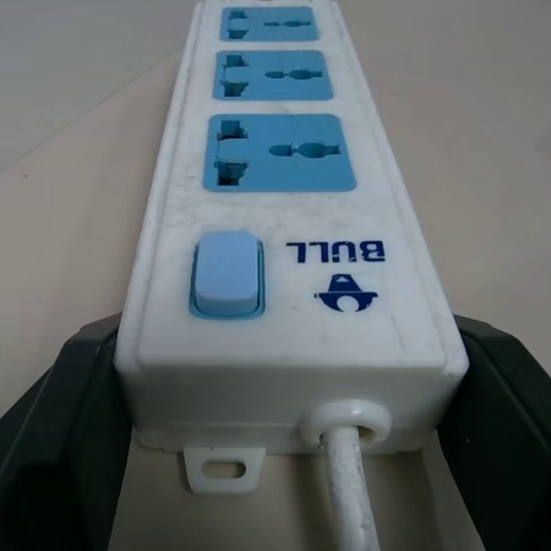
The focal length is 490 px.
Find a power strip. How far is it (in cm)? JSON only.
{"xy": [288, 318], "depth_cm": 7.7}
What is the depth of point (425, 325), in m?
0.075
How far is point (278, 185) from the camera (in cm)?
10.0
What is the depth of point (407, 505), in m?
0.088
